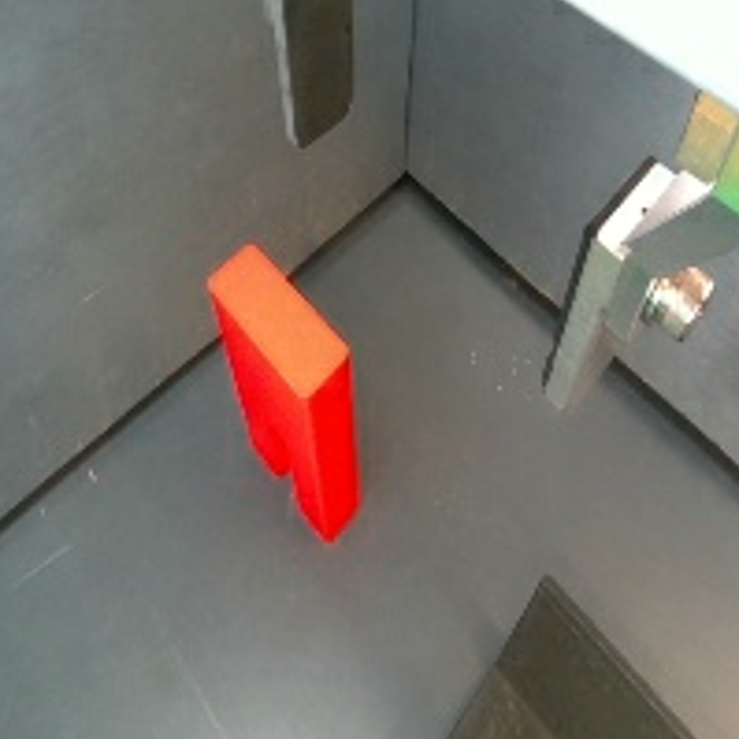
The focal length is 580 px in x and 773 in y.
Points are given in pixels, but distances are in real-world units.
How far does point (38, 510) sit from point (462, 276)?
0.860 feet

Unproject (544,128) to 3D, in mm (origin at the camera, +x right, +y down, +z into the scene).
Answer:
(106, -110, 346)

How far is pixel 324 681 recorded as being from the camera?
0.885ft

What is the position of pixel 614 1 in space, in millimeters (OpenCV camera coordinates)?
(31, -35, 72)

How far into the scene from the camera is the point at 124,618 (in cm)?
28.6

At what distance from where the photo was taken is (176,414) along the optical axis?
1.100 feet

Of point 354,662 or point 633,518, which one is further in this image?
point 633,518

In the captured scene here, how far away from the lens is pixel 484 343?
1.153ft

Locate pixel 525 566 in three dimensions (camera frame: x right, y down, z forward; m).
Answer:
(0.078, 0.074, 0.290)

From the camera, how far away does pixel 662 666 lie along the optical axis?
266 mm

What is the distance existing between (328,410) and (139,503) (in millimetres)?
138

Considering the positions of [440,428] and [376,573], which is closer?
[376,573]

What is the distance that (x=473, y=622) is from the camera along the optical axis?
27.9cm

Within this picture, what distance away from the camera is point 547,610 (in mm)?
248

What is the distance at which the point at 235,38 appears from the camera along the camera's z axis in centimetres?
34.3

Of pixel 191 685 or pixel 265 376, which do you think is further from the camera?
pixel 191 685

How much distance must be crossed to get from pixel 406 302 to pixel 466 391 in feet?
0.200

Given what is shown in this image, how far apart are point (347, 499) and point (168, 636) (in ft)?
0.317

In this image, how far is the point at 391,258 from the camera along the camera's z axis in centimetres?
38.4

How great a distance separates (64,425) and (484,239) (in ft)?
0.850

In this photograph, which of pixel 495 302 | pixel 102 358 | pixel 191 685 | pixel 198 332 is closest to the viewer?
pixel 191 685

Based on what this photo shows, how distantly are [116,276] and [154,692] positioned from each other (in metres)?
0.161

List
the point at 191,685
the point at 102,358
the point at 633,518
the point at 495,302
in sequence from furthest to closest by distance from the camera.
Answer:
the point at 495,302 → the point at 102,358 → the point at 633,518 → the point at 191,685
